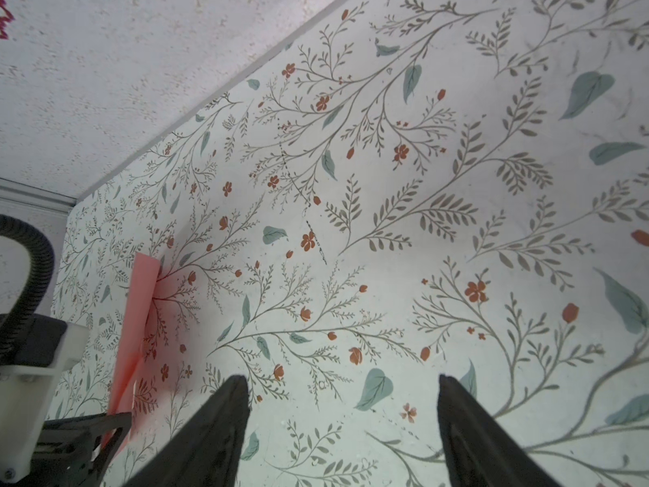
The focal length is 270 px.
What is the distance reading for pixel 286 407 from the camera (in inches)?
9.17

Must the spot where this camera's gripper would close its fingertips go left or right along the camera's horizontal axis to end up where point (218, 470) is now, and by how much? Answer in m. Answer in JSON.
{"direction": "left", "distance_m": 0.035}

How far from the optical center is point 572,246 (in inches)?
5.76

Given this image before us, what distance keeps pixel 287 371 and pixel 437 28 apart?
299 millimetres

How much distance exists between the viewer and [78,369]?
45.6cm

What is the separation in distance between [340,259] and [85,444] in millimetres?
222

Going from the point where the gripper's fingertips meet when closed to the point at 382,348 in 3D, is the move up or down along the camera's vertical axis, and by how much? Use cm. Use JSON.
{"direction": "down", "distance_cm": 2.3}

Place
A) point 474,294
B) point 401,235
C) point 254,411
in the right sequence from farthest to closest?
point 254,411, point 401,235, point 474,294

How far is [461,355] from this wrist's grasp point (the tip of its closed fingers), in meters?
0.111

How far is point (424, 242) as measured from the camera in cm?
19.3

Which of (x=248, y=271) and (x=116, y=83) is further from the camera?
(x=116, y=83)

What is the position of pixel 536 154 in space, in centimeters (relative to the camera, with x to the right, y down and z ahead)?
(13.6, -5.4, 16.3)

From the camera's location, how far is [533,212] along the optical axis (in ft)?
0.522

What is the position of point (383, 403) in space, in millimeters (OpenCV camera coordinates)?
(42, 104, 190)

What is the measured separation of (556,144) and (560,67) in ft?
0.165

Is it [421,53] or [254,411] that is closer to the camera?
[421,53]

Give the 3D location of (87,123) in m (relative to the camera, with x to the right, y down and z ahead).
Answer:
(-0.387, -0.186, 0.471)

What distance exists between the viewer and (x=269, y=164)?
0.300 metres

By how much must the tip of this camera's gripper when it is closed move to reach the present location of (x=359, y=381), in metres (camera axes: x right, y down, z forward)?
(0.021, 0.047, 0.107)

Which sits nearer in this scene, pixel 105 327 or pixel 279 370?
pixel 279 370

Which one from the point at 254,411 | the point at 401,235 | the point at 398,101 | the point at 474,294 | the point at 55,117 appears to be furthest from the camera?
the point at 55,117

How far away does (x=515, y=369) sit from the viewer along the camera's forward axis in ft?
0.498

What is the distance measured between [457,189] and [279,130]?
0.201 metres

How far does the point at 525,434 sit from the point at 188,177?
0.423m

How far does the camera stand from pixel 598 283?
0.138 meters

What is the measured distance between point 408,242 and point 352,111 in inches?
5.12

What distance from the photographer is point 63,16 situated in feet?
1.088
